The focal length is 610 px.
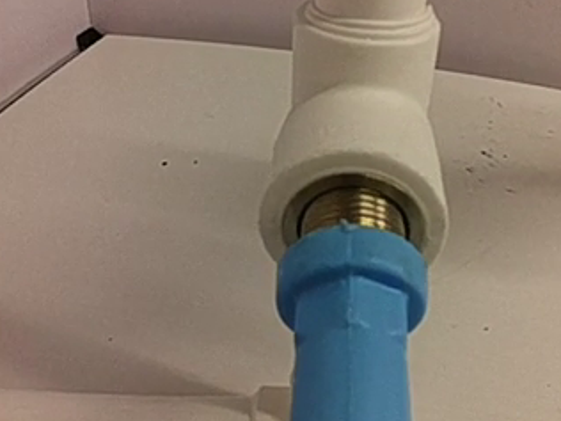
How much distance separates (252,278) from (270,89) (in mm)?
223

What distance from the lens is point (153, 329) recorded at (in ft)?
1.00

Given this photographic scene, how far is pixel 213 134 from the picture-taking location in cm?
45.4

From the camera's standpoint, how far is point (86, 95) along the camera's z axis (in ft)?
1.71

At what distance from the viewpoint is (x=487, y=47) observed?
0.52 metres

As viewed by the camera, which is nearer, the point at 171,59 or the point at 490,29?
the point at 490,29

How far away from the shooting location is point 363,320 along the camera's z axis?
9.9cm

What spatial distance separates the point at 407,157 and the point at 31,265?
29.6cm

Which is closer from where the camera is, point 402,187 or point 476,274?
point 402,187

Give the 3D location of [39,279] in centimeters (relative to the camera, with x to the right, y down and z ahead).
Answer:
(-14.2, 4.1, 33.8)

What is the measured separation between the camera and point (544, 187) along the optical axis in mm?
381

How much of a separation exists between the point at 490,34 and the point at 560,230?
24.2 centimetres

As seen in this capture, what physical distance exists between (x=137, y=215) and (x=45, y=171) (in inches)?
4.02

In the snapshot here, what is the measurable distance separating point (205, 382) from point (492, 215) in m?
0.20

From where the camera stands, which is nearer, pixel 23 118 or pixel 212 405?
pixel 212 405

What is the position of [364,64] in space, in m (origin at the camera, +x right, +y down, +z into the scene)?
(0.018, -0.031, 0.127)

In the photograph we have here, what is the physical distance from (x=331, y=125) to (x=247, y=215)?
0.843 ft

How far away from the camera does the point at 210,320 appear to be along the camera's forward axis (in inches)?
12.13

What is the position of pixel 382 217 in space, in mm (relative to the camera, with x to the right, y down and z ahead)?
(19, 1, 114)

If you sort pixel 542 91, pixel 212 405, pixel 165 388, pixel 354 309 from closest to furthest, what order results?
pixel 354 309, pixel 212 405, pixel 165 388, pixel 542 91

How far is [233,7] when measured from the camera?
1.936ft

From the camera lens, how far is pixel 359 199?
0.377 ft

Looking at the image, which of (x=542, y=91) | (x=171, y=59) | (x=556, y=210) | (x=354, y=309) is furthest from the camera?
(x=171, y=59)
